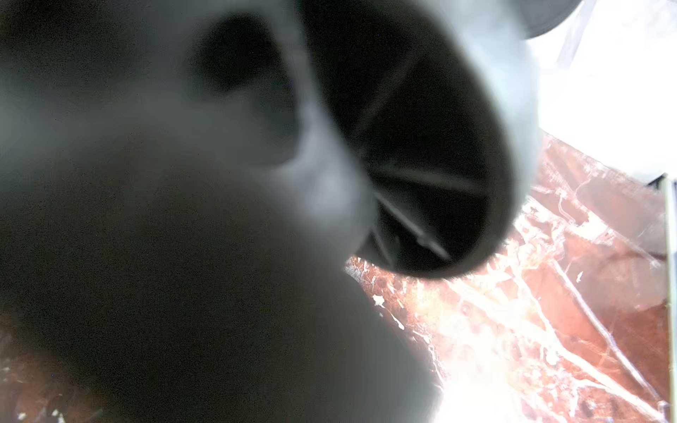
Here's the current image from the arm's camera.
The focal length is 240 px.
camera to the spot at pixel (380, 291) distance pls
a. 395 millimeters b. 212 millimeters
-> b
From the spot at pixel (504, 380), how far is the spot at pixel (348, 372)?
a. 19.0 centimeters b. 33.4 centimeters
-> a
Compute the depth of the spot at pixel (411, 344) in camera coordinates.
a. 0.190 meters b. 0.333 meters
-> a
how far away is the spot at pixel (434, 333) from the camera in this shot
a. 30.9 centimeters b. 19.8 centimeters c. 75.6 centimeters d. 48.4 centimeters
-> b
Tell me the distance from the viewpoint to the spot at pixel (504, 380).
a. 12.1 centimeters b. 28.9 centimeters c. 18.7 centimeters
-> c
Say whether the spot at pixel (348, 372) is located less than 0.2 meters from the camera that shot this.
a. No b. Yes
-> b
